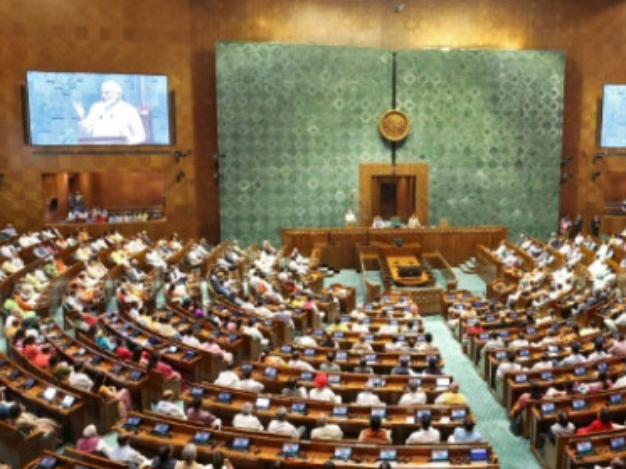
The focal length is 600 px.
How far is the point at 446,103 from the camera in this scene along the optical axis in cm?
2325

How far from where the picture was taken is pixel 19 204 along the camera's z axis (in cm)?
2198

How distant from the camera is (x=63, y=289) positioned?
15270 millimetres

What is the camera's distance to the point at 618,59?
22.1 meters

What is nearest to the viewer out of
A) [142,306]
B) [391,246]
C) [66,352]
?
[66,352]

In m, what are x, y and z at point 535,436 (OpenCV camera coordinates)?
(3.08, 2.78, 7.90)

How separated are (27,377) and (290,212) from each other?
15.2m

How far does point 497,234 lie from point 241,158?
1018 cm

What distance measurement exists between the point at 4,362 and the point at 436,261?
45.0ft

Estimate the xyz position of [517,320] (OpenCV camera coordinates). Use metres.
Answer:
(4.54, 1.90, 12.68)

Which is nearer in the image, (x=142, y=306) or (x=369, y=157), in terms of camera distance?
(x=142, y=306)

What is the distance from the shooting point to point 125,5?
22169 millimetres

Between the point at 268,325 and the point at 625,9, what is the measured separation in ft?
63.5

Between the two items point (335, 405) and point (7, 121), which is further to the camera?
point (7, 121)

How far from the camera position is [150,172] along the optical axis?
26.2m

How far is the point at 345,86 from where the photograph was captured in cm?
2348

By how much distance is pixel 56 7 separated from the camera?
21.4 m

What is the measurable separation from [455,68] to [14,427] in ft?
64.7

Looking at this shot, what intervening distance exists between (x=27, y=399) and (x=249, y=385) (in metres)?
2.89

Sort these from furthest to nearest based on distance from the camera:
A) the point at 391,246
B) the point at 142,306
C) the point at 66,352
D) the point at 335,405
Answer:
the point at 391,246 > the point at 142,306 > the point at 66,352 > the point at 335,405

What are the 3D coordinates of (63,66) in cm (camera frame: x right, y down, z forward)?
(-823, -573, 2172)

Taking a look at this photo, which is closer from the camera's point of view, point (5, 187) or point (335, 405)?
point (335, 405)

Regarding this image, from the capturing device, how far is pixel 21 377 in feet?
31.0
